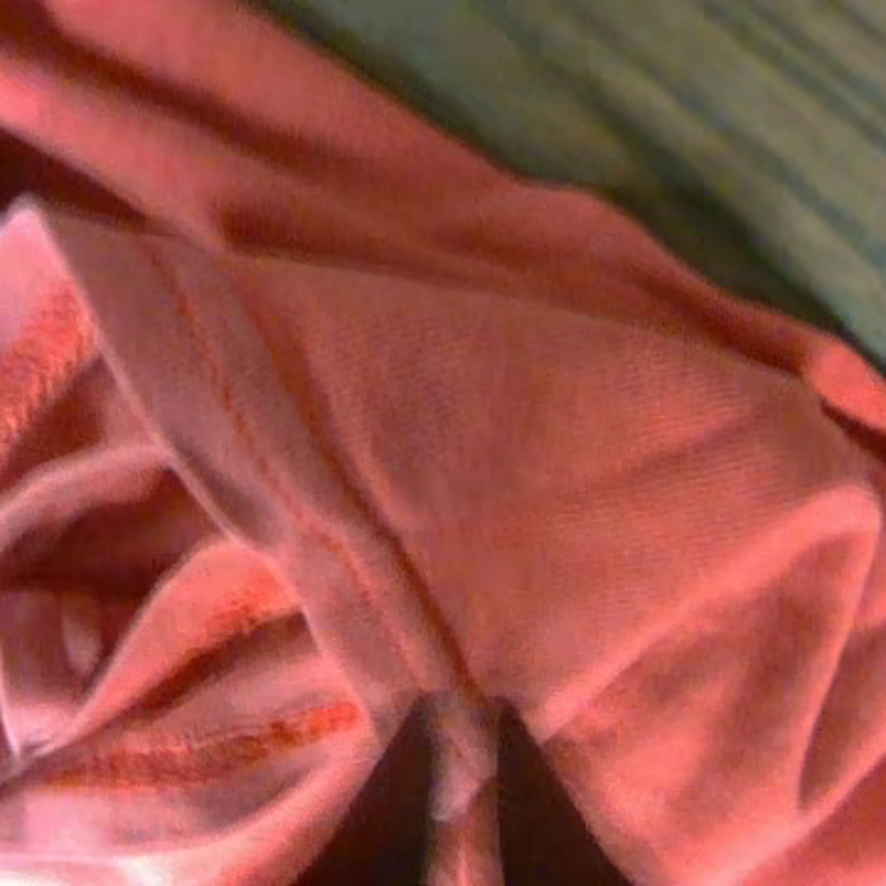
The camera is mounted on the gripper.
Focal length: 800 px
- In the wrist camera image, what side-to-side and up-down translation aligns the tool tip with the orange-red cloth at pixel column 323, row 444? No need to be exact.
- left: 15 mm, up: 35 mm
- how far ahead of the gripper tips is the orange-red cloth along its axis
No need to be exact.
- about 7 mm
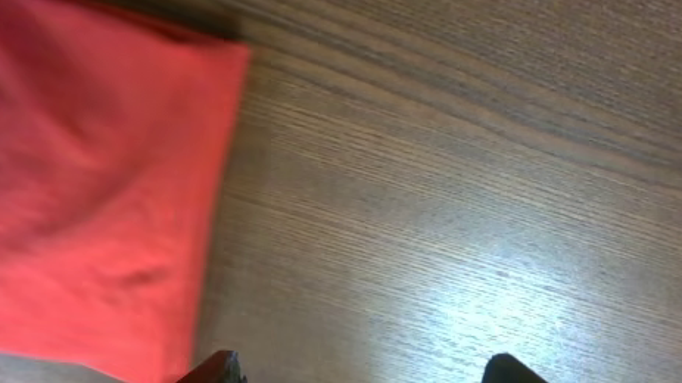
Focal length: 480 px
- In the wrist camera image, what side-to-side and up-down translation aligns the tool tip with the orange-red cloth at pixel column 65, row 99? No need to be exact.
- left: 140 mm, up: 22 mm
- how far ahead of the gripper tips is the orange-red cloth at pixel column 65, row 99 along its axis
No need to be exact.
- about 150 mm
